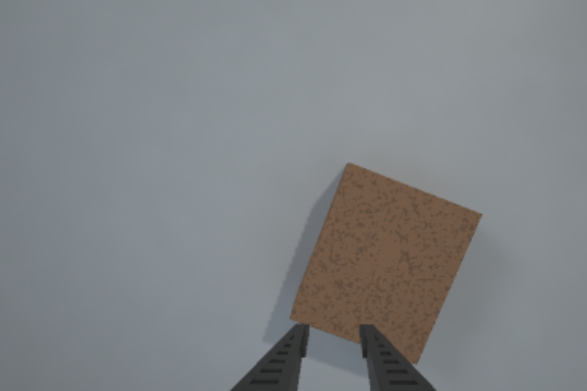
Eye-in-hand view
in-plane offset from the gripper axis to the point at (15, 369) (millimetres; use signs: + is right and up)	(-337, -140)
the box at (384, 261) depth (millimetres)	317
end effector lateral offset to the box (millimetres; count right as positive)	+43
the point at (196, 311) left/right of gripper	left
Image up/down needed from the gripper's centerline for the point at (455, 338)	down
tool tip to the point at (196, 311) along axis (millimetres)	216
